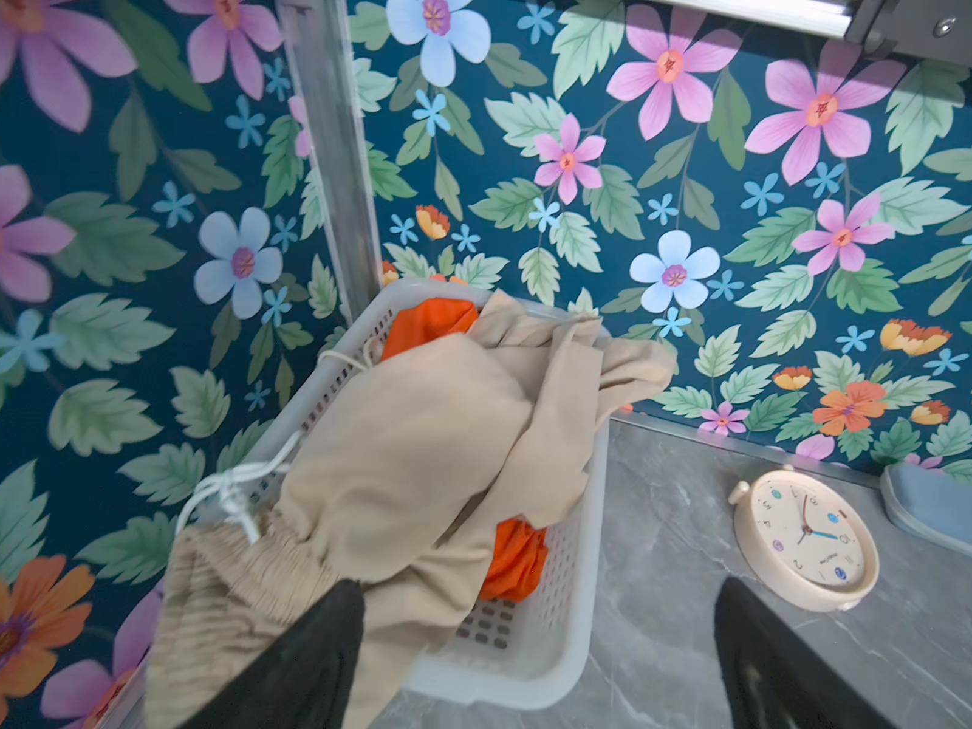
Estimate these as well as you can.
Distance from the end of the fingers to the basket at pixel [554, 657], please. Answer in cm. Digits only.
19.6
